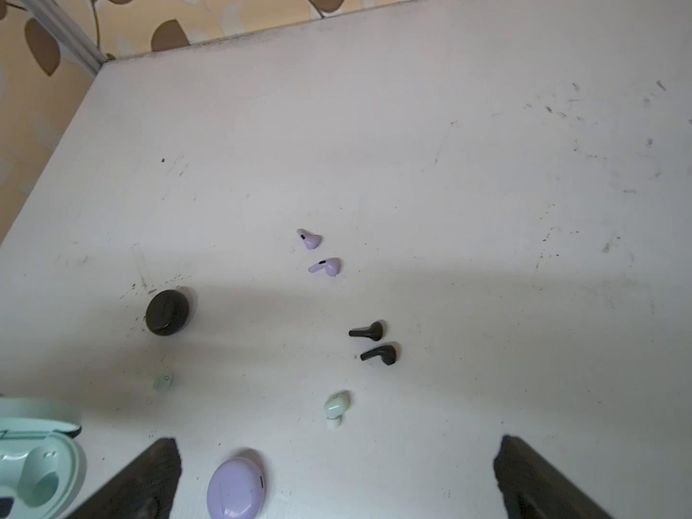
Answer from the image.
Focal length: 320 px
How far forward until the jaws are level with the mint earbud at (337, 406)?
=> 0.140 m
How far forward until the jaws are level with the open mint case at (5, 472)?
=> 0.040 m
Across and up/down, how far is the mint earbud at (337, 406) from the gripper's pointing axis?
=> Right: 0.001 m and down: 0.137 m
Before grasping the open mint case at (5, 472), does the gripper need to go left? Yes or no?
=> Yes
